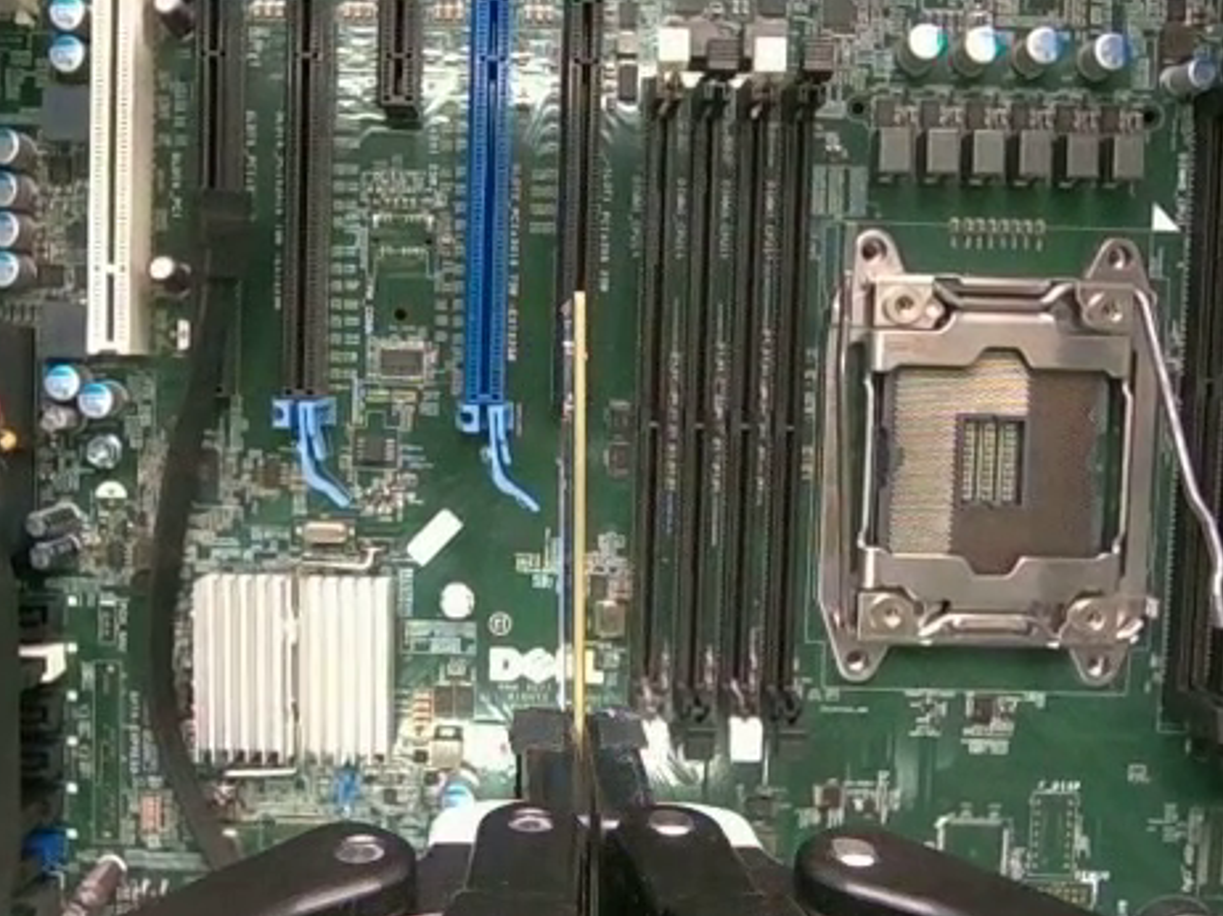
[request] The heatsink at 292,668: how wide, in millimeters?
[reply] 44 mm
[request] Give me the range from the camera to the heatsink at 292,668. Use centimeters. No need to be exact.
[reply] 23 cm
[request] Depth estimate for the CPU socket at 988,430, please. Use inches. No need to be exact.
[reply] 9 in
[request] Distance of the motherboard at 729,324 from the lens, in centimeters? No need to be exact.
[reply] 24 cm
